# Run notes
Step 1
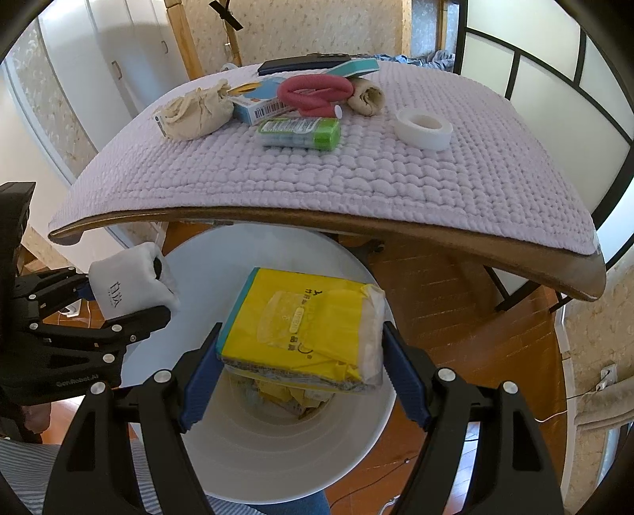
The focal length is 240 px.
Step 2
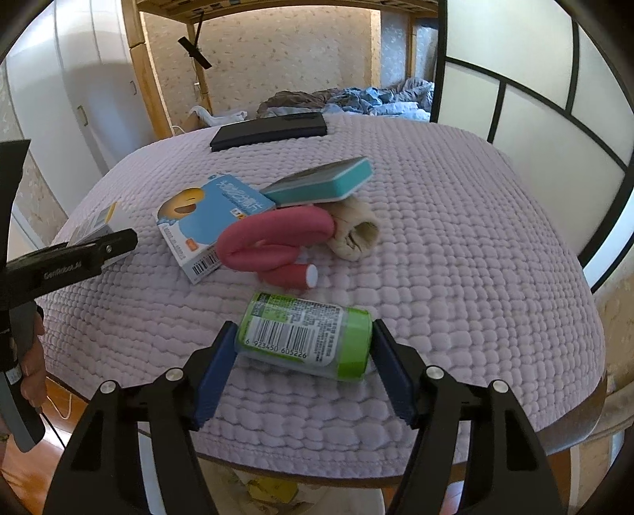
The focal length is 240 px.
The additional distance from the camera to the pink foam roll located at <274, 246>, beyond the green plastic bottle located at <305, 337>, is 29 mm.
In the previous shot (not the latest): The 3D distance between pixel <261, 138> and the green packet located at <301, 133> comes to 33 mm.
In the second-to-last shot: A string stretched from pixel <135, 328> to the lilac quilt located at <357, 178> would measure 157 mm.
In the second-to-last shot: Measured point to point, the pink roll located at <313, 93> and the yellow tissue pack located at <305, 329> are 185 mm apart.
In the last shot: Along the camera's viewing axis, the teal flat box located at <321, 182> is 128 mm out.
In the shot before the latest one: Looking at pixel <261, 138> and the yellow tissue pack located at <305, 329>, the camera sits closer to the yellow tissue pack located at <305, 329>.
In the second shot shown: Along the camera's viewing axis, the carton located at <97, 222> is 144 mm out.
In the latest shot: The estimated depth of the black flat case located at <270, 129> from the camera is 272 mm.
